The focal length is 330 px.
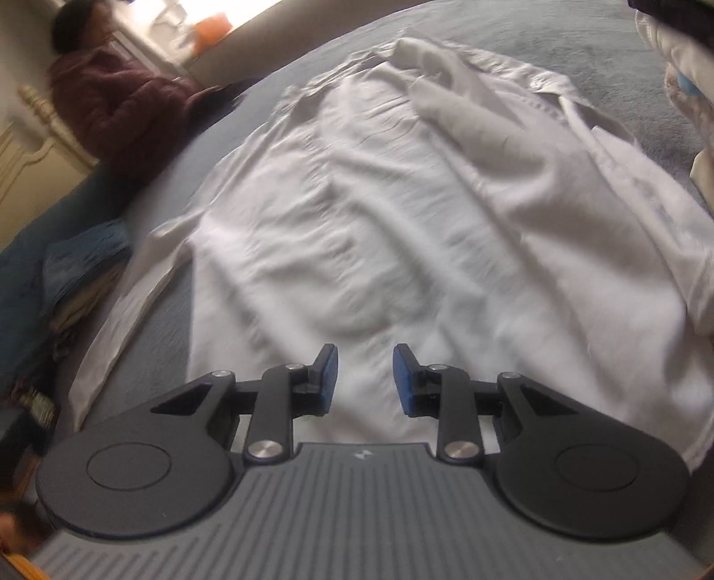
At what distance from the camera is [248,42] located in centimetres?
115.4

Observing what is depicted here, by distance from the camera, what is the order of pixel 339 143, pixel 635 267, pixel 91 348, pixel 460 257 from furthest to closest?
1. pixel 91 348
2. pixel 339 143
3. pixel 460 257
4. pixel 635 267

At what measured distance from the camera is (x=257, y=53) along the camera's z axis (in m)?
1.202

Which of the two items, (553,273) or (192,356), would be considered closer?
(553,273)

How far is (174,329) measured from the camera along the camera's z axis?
0.336m

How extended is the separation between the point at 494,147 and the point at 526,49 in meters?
0.254

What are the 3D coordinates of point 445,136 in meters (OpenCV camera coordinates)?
(0.072, -0.139, 0.263)

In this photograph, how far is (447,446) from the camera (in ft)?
0.202

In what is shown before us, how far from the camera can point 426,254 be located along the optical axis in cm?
22.1

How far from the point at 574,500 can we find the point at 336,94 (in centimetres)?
51.6

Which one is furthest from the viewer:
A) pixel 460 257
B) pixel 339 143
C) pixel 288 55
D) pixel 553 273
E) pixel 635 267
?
pixel 288 55

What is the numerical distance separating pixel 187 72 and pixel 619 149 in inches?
73.53

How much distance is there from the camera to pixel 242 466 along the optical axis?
2.24 inches

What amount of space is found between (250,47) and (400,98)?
1.379 m

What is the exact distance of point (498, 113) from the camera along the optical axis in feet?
0.800

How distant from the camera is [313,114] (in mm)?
434

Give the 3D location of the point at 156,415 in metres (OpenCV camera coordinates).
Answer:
(-0.049, 0.029, 0.064)

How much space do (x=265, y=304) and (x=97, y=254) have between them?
539mm

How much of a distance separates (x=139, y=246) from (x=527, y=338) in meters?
0.709

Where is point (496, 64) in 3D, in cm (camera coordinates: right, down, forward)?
(16.1, -27.9, 30.9)

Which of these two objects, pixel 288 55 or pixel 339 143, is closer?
pixel 339 143

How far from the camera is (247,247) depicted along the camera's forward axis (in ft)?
1.099
